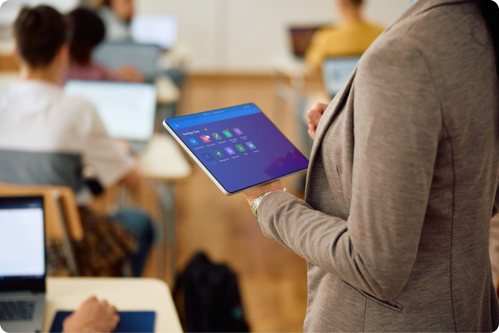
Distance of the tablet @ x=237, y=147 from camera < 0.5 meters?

no

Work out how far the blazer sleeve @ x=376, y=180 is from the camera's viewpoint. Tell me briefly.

Seen from the camera, the blazer sleeve @ x=376, y=180 lies at a depth of 0.96 meters.

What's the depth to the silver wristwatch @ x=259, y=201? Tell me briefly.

The range from the camera to the silver wristwatch @ x=259, y=201 is 1.14 meters.

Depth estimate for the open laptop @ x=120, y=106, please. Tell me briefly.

The z-distance from the camera to the open laptop @ x=120, y=106 is 2.47 meters.

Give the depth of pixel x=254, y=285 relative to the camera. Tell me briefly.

From the lens, pixel x=254, y=285 is about 2.63 meters away.

